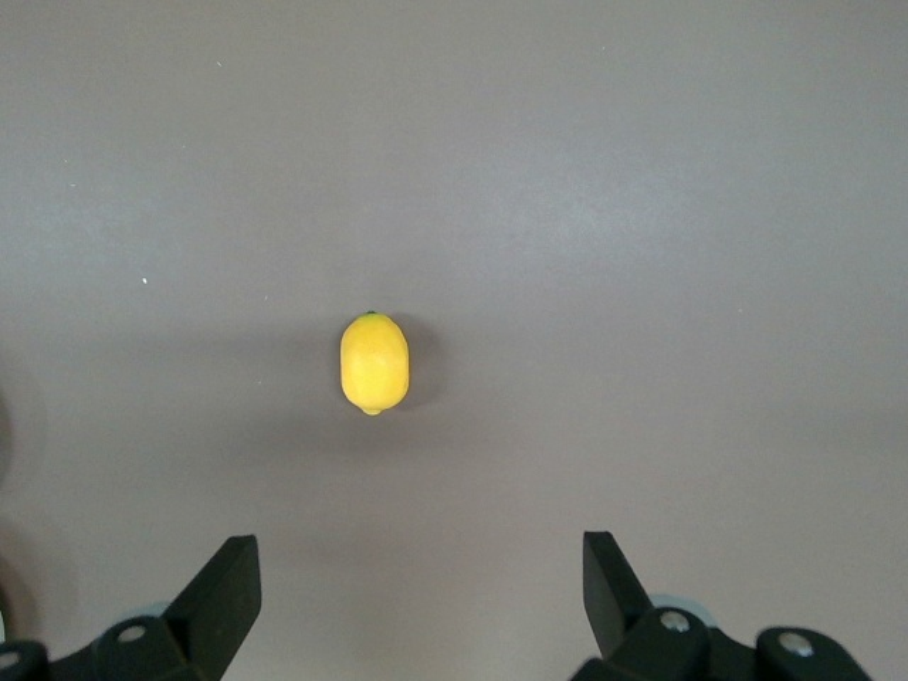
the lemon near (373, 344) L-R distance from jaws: Left 57 mm.
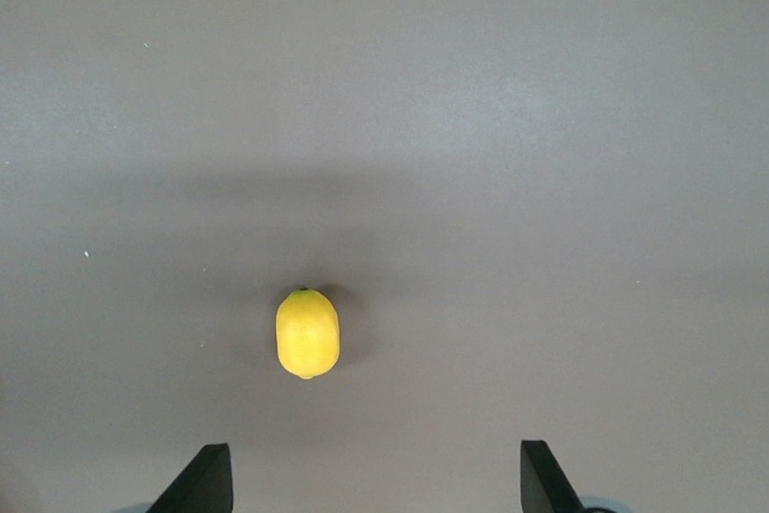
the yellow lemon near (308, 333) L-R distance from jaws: Left 78 mm.
